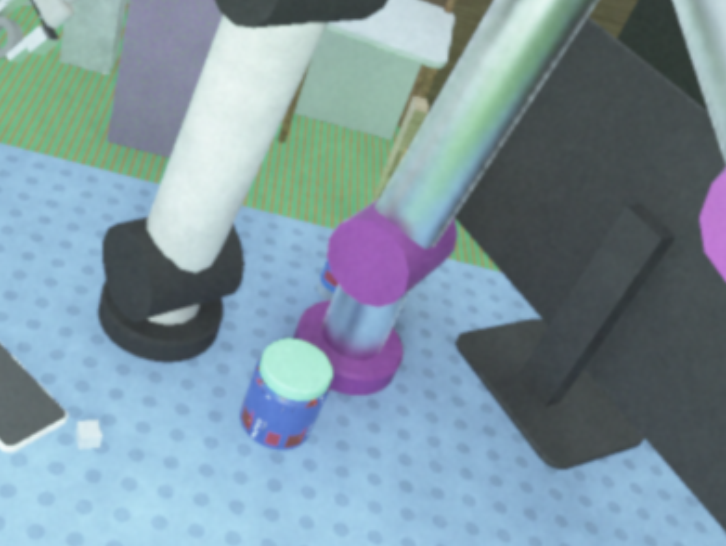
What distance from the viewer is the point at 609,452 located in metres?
1.105

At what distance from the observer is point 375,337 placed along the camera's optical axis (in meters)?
1.026

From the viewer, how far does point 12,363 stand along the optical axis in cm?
91.2

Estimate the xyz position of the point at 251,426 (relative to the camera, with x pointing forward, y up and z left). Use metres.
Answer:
(0.938, -0.160, 0.117)

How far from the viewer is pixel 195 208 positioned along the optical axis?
0.869 meters

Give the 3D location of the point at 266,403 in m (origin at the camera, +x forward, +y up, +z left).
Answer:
(0.909, -0.133, 0.098)

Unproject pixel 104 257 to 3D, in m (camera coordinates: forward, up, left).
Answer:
(0.975, 0.017, 0.283)

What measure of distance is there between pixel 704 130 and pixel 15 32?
0.858 metres

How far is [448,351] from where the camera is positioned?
116.2cm

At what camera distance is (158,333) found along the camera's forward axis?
974 millimetres

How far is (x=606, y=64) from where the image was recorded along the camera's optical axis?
1029mm

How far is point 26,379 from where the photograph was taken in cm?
90.2

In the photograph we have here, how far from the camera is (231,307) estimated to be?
3.588 feet
